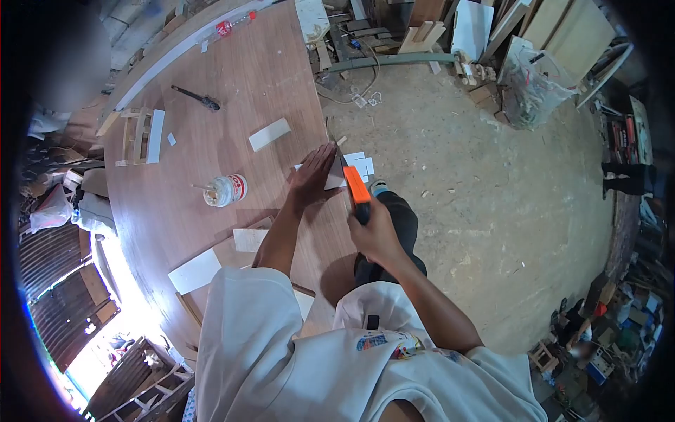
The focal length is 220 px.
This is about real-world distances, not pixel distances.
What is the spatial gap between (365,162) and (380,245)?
28.6 centimetres

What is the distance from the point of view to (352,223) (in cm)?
34.3

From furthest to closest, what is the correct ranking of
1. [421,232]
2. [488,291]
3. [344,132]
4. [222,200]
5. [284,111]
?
[488,291]
[421,232]
[344,132]
[284,111]
[222,200]

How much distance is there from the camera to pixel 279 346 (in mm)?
174

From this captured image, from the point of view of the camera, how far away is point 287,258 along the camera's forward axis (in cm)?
35.6

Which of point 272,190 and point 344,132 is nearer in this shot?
point 272,190

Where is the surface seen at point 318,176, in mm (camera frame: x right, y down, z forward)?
(-78, -105, 537)

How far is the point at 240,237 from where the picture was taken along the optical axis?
0.560 metres

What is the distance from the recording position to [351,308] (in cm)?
46.4

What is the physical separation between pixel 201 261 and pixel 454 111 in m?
1.606

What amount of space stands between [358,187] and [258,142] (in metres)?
0.367

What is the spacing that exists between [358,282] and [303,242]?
20.5 centimetres

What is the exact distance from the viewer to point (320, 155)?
533 millimetres

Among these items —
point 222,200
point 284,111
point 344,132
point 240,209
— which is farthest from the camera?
point 344,132

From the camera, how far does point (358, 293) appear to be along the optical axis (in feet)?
1.578

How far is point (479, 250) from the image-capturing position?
1.452 meters

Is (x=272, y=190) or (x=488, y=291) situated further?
(x=488, y=291)

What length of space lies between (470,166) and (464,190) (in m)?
0.175

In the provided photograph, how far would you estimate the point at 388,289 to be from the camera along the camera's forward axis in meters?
0.474

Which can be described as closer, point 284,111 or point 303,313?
point 284,111

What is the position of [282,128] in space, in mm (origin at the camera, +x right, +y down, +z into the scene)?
(-181, -241, 527)

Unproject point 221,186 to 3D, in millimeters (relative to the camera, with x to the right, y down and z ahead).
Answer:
(-311, -79, 458)

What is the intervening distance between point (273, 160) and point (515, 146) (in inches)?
66.49
